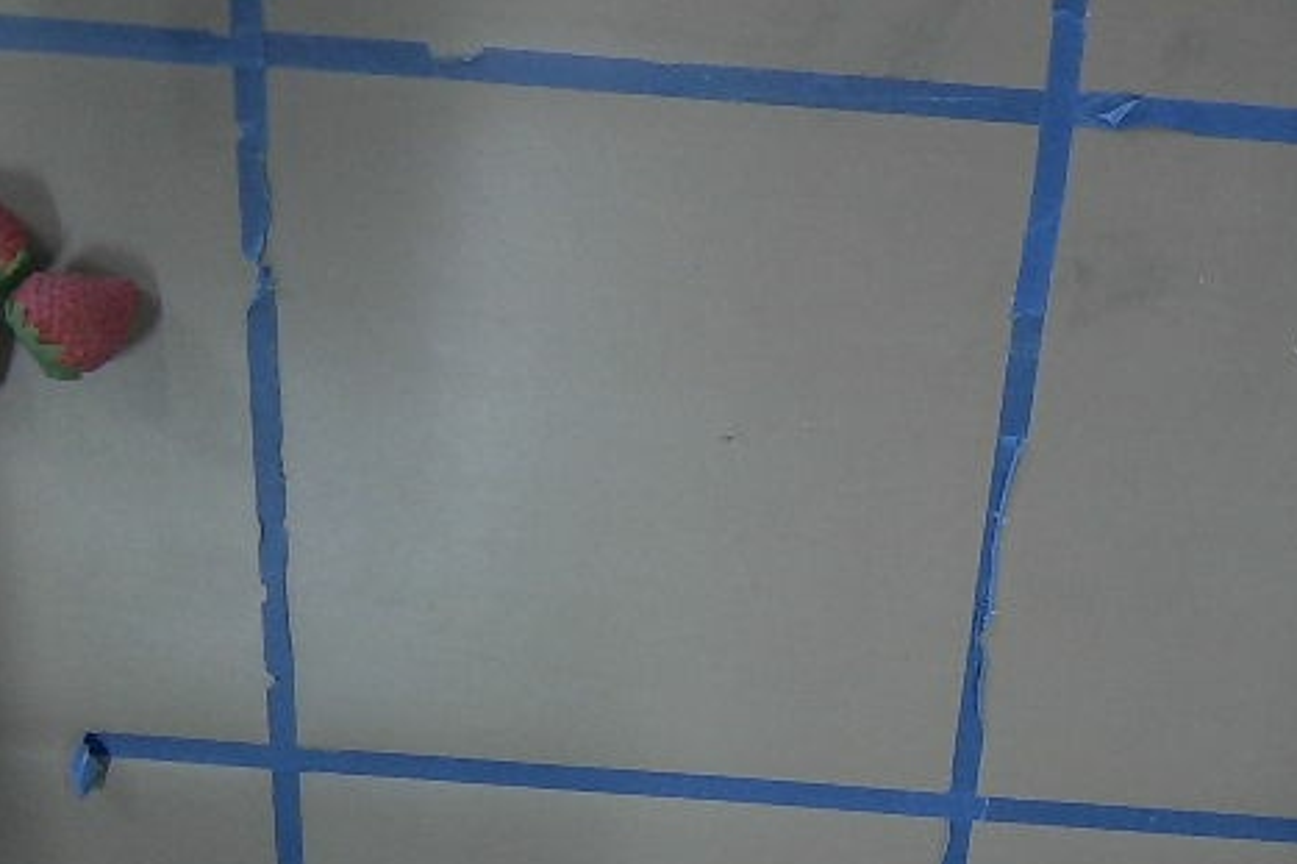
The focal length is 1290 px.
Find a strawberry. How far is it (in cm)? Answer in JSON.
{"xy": [76, 320], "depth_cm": 38.5}
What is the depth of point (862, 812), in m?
0.467
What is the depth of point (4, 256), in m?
0.387
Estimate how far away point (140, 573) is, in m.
0.440
